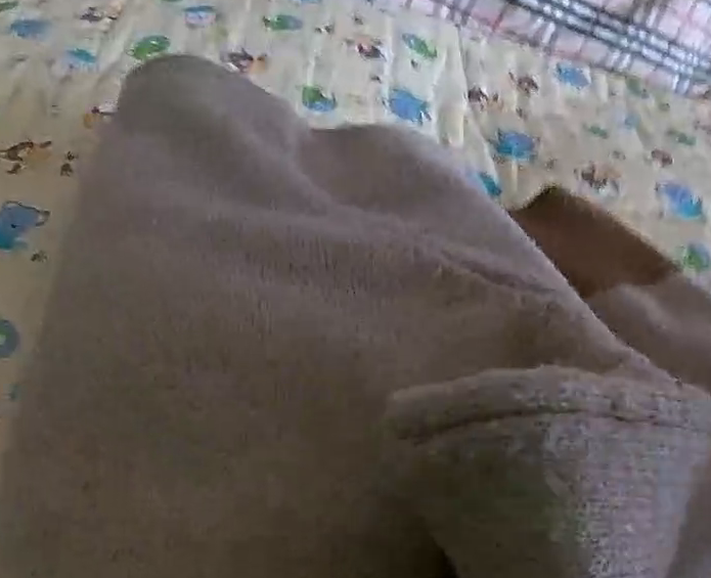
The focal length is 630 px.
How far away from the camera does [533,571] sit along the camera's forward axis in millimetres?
72

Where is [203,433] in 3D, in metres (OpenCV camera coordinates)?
(-0.034, 0.030, 0.134)

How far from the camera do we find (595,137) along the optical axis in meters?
0.424

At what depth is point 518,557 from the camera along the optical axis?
0.073 metres

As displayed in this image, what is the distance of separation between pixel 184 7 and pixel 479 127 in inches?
8.92

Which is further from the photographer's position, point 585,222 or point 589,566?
point 585,222

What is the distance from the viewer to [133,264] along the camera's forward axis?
159mm

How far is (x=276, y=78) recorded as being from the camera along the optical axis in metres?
0.374

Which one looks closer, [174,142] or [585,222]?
[174,142]

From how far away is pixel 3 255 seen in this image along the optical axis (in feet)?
0.797

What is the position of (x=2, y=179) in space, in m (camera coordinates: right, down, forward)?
(-0.178, -0.059, 0.277)

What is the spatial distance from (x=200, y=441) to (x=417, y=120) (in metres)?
0.305

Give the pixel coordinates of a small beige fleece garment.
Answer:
[240, 351]

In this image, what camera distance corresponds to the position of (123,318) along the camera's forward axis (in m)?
0.146

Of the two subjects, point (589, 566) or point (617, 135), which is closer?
point (589, 566)

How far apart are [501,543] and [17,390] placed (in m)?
0.185

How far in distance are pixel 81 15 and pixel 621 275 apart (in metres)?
0.388

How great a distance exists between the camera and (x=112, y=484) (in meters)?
0.126
